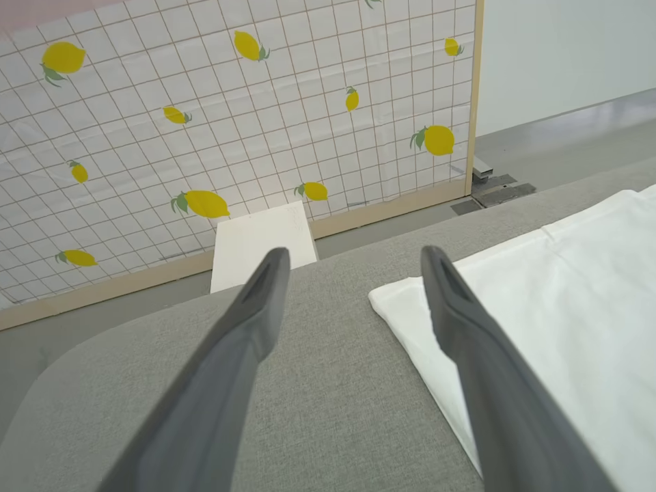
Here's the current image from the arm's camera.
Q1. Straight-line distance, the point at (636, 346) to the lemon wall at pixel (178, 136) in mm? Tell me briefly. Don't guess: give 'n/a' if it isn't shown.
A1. I get 749 millimetres.

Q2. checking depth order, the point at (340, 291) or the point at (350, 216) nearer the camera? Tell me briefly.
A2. The point at (340, 291), by the look of it.

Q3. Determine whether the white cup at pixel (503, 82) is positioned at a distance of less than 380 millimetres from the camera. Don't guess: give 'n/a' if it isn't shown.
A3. n/a

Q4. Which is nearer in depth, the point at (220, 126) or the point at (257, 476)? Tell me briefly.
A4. The point at (257, 476) is nearer.

